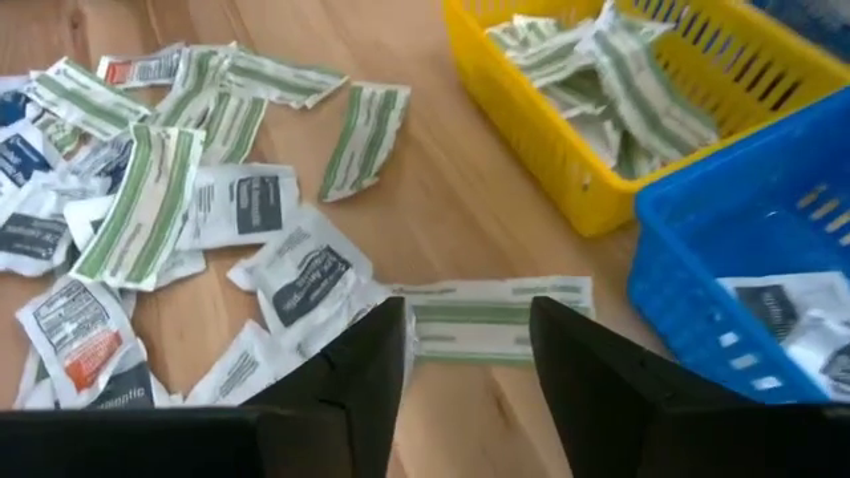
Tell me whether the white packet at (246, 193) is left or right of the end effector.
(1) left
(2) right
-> (1)
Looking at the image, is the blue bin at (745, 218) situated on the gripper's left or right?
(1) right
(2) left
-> (1)
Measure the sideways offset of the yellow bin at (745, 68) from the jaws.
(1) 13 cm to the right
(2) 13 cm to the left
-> (1)
